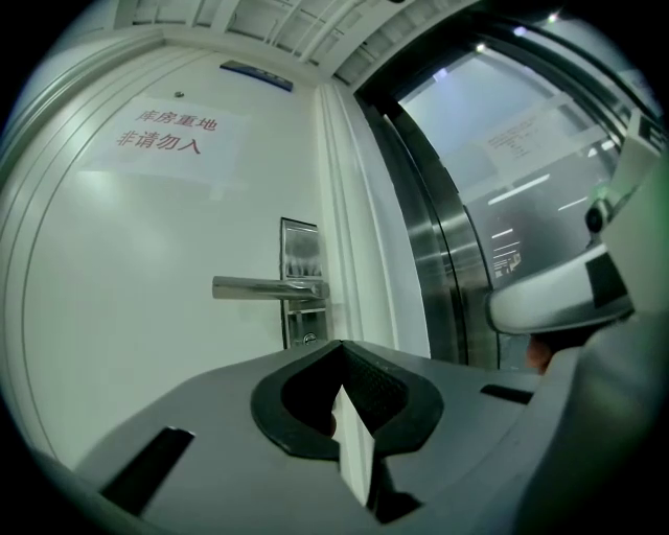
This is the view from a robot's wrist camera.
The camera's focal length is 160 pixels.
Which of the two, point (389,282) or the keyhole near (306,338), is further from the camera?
Point (389,282).
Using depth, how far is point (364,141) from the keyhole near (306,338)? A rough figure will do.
67 cm.
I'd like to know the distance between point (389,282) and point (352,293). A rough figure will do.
8 cm.
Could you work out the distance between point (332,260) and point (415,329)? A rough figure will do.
27 cm.
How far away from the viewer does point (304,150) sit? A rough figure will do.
33 cm.
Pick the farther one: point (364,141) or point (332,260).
Point (364,141).
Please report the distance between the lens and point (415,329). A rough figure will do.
35 cm.
